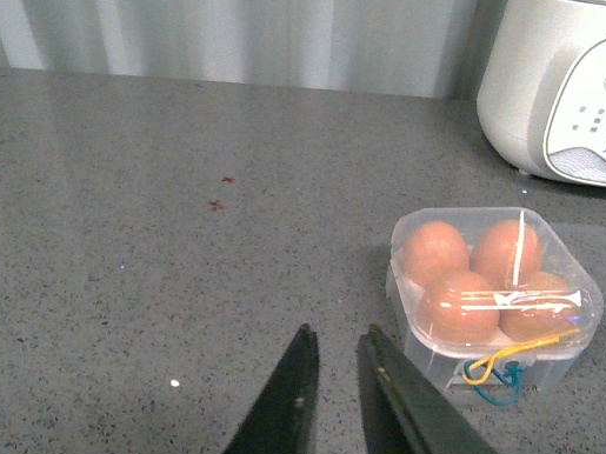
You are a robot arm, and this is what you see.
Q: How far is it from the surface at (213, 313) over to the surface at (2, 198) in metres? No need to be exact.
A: 0.24
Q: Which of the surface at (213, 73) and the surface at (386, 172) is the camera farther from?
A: surface at (213, 73)
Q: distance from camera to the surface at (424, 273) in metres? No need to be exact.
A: 0.27
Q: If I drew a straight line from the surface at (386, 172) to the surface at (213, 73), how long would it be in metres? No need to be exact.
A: 0.35
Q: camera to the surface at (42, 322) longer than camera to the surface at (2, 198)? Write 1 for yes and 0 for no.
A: 0
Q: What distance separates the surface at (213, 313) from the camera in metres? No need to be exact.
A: 0.30
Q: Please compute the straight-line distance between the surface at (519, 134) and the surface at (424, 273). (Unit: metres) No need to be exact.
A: 0.26
